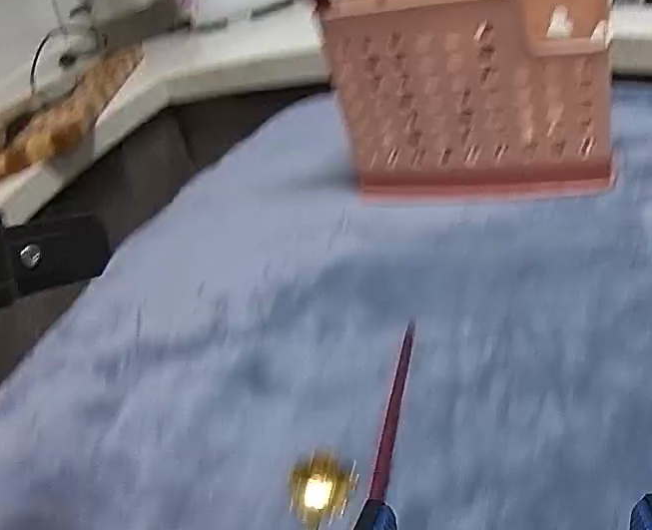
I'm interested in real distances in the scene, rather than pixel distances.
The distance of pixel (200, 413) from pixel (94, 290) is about twenty-one centimetres.
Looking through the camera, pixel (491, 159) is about forty centimetres away.
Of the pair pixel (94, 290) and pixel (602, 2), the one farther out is pixel (94, 290).
